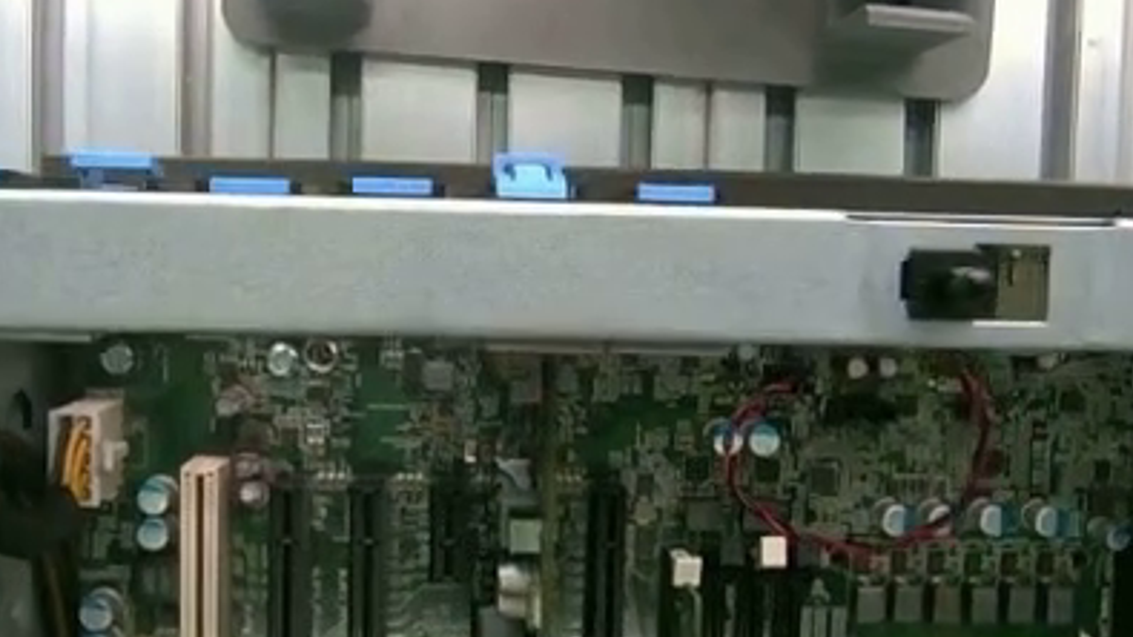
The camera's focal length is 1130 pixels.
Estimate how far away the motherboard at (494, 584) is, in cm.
30.0
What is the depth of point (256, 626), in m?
0.292
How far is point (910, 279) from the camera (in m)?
0.144
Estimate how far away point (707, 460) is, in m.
0.297
